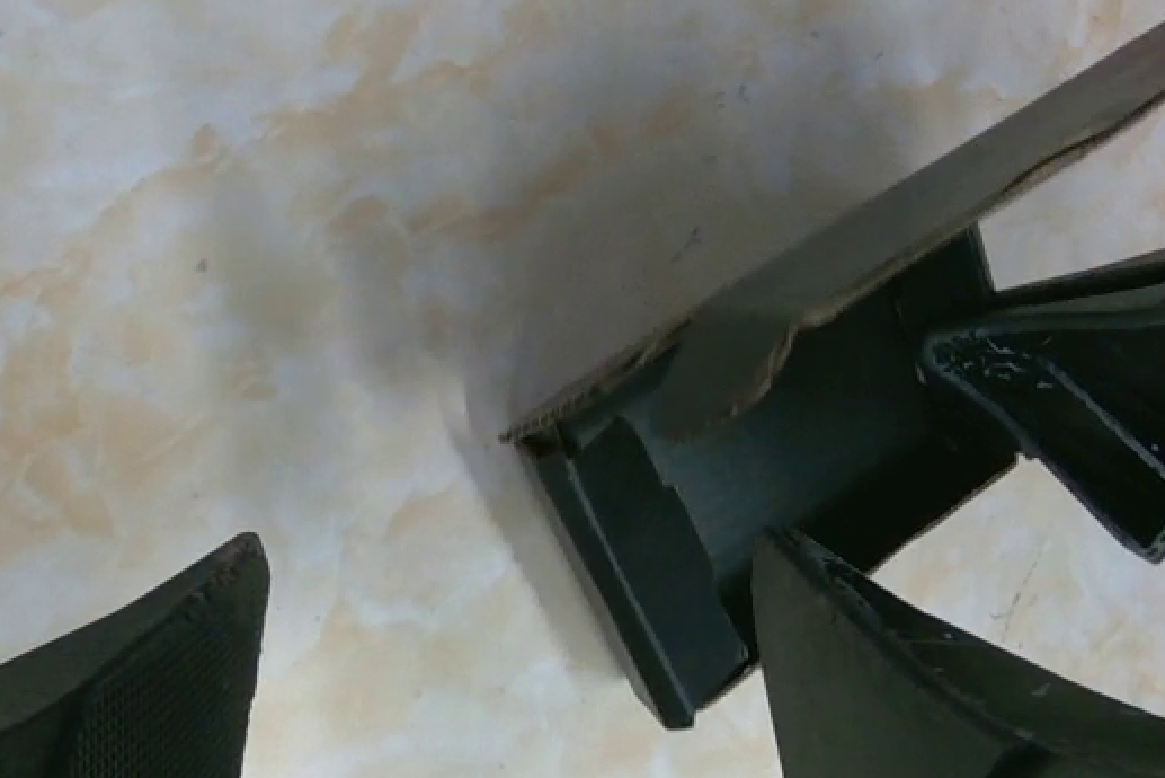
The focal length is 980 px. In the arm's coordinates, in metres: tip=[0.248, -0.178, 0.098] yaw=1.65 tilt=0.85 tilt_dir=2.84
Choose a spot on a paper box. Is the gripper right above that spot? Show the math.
Paper box: at (717, 494)
Where the gripper would land: (374, 477)
Offset right in the image ≈ 0.093 m
Offset up in the image ≈ -0.009 m
Image right, in the arm's axes = (cos(yaw), sin(yaw)) = (cos(1.65), sin(1.65)) = (-0.079, 0.997)
Image up, in the arm's axes = (-sin(yaw), cos(yaw)) = (-0.997, -0.079)
Move = offset right · image right + offset up · image up = 0.093 · (-0.079, 0.997) + (-0.009) · (-0.997, -0.079) = (0.002, 0.093) m
Target = tip + move = (0.248, -0.178) + (0.002, 0.093) = (0.250, -0.085) m
Length of the move = √(0.002² + 0.093²) = 0.093 m
Lined up (within 0.02 m)? 0.093 ≥ 0.02, so no
